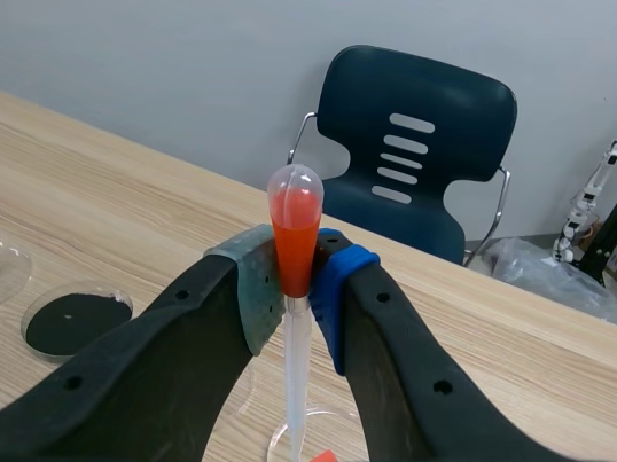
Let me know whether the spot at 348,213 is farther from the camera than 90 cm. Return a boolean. True
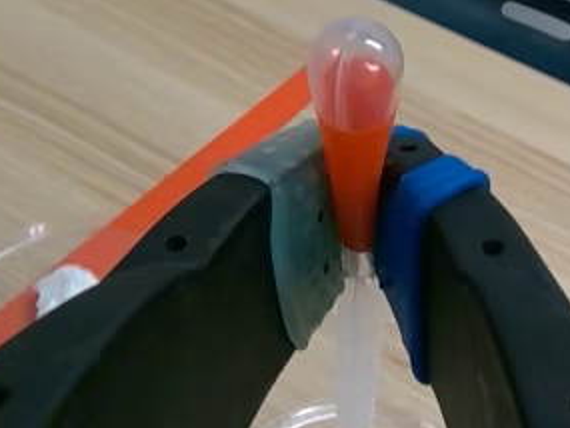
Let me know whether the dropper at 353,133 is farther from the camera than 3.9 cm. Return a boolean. True
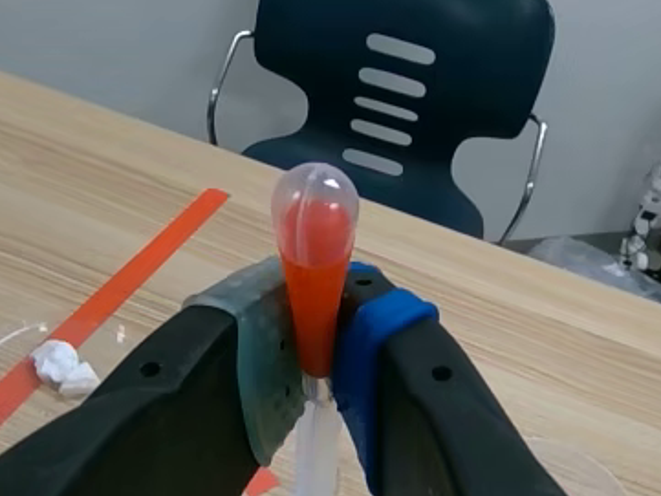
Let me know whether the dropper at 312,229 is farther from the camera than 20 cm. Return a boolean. False
